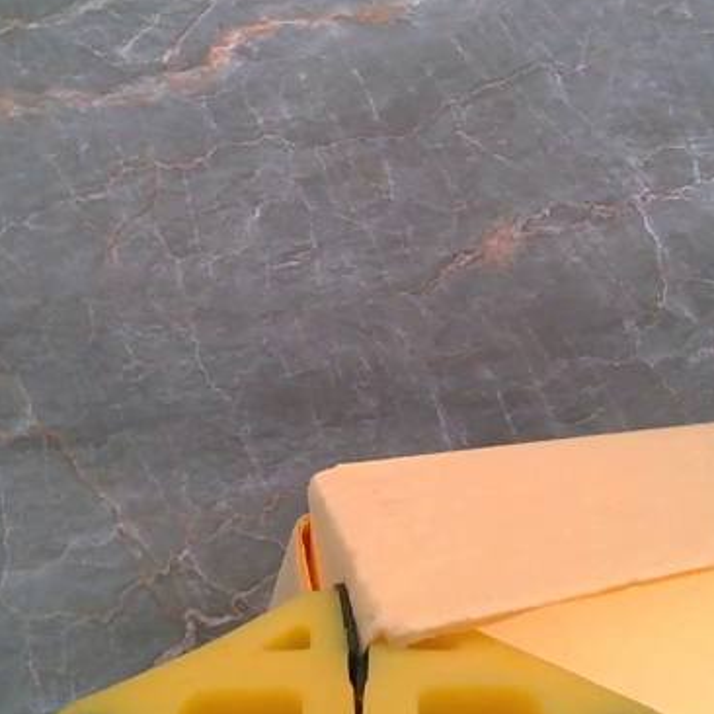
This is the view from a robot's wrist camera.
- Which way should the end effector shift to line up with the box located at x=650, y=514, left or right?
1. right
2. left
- 1.
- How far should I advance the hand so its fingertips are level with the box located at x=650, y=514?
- 1.4 centimetres
